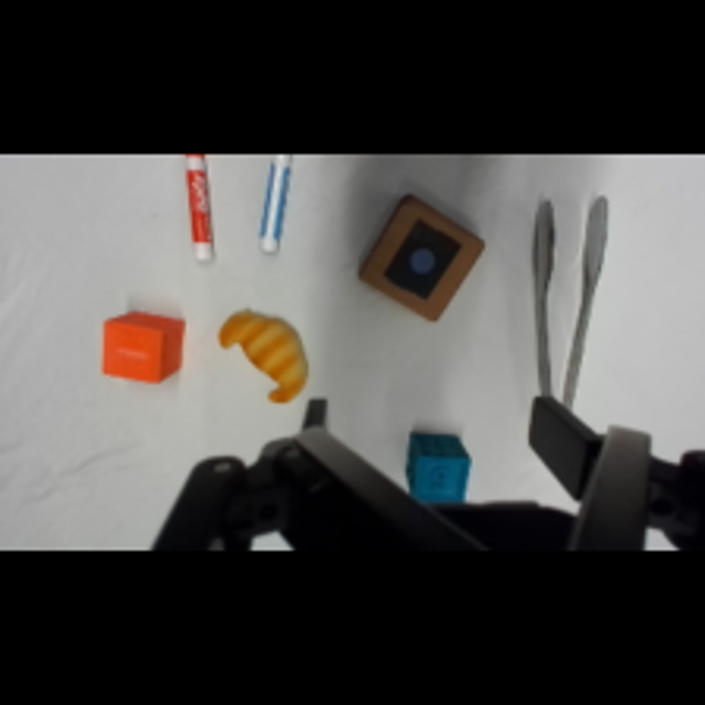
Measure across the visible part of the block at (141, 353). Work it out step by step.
Physical size ≈ 6.2 cm
Endpoints: (139, 378), (146, 315)
Size in pixels = √((146 − 139)² + (378 − 315)²) = 63 px
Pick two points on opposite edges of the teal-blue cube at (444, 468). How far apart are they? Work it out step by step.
Physical size ≈ 6.6 cm
Endpoints: (407, 468), (470, 468)
Size in pixels = 470 − 407 = 63 px
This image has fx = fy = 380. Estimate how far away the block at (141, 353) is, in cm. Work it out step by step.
Depth = focal length × physical size ÷ size in pixels = 380 × 6.2 ÷ 63 = 37.4 cm
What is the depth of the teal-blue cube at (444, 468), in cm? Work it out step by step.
Depth = focal length × physical size ÷ size in pixels = 380 × 6.6 ÷ 63 = 39.8 cm
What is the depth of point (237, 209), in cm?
38.1
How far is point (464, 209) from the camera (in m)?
0.383
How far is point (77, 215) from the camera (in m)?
0.381
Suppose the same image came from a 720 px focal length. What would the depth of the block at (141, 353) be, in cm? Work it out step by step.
Depth = focal length × physical size ÷ size in pixels = 720 × 6.2 ÷ 63 = 70.9 cm
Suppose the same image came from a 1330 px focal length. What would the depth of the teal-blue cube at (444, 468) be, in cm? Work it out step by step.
Depth = focal length × physical size ÷ size in pixels = 1330 × 6.6 ÷ 63 = 139.3 cm
